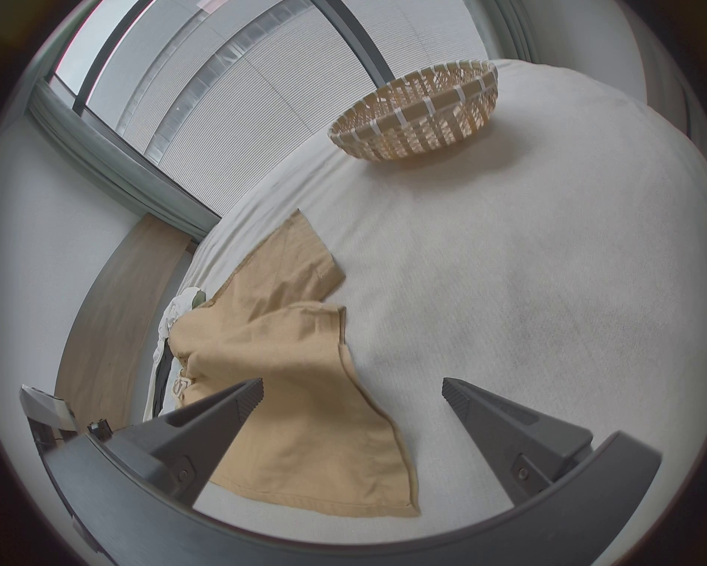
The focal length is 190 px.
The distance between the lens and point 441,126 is 16.0cm.
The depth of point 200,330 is 29.7cm.
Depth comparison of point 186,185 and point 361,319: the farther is point 186,185.
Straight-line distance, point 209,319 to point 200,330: 3.7cm.
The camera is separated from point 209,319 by 33.0cm.
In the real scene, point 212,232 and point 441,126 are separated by 133.4cm, point to point.
